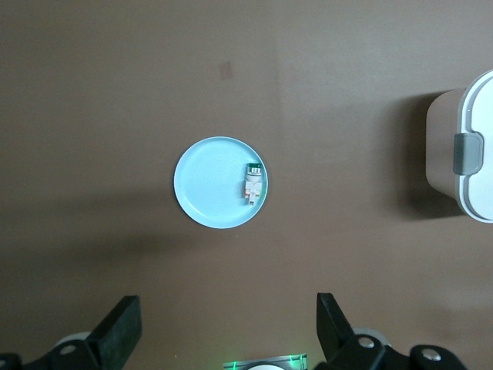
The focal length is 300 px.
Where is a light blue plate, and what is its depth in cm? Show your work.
Pixel: (209, 186)
Opposite edges: (173, 182), (267, 182)
Size in the image = 267 − 173 = 94 px
Actual size ≈ 18.5 cm
Depth = focal length × actual size ÷ size in the image = 300 × 18.5 ÷ 94 = 59.0 cm
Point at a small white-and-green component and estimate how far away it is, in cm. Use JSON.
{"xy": [253, 186], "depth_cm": 57.0}
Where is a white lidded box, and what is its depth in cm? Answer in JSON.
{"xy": [477, 124], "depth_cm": 44.4}
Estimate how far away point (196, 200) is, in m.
0.60
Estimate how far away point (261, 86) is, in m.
0.56
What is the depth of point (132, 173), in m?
0.59
